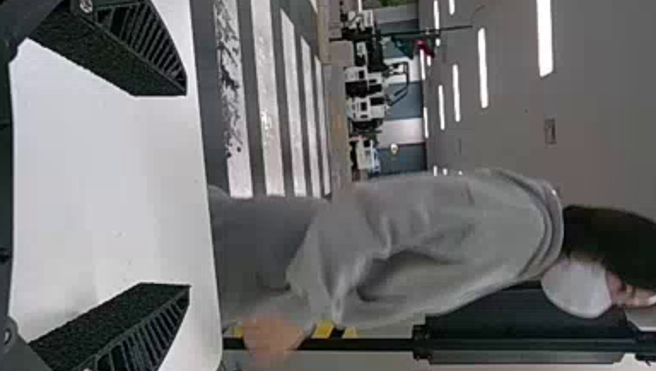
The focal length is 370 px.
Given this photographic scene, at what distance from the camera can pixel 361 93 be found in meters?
9.202

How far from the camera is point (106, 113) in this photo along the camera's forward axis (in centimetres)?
41.3

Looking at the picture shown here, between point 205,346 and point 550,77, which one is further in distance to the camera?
point 550,77

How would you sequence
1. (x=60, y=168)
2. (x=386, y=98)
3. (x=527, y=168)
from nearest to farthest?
(x=60, y=168) < (x=527, y=168) < (x=386, y=98)

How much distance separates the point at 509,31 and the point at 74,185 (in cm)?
545.6

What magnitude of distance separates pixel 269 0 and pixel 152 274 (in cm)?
367.0

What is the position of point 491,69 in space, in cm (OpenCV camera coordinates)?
(248.5, -177.3, 567.7)

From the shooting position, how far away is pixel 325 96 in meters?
6.645

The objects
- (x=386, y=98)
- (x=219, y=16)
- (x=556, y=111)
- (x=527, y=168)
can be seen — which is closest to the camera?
(x=219, y=16)

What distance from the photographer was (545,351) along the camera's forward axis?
1347 millimetres

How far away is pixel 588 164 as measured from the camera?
3091 mm

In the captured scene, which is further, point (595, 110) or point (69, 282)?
point (595, 110)

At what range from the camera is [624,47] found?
2560 mm

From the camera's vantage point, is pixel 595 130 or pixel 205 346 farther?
pixel 595 130

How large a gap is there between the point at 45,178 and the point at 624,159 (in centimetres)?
328.3

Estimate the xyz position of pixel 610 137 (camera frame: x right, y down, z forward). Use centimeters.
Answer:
(210.8, -35.6, 277.2)

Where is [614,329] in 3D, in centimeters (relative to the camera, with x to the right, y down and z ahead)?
(106.3, 53.5, 137.6)

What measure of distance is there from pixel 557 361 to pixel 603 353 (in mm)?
164

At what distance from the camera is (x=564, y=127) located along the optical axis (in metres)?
3.454

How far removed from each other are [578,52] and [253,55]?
274.4cm

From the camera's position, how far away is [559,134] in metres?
3.563

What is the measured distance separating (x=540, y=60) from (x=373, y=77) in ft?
20.127

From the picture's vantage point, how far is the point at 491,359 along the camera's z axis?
1.524m
